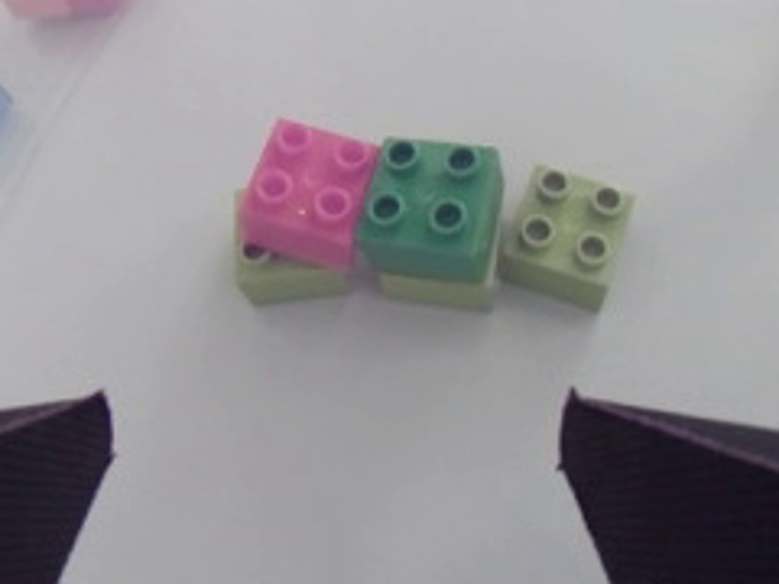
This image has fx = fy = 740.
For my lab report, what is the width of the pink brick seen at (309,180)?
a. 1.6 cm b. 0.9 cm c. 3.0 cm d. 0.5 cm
c
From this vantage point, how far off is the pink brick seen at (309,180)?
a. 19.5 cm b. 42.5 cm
a
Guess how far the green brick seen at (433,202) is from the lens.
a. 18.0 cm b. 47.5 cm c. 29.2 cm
a
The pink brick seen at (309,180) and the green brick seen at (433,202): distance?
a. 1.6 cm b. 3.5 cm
b
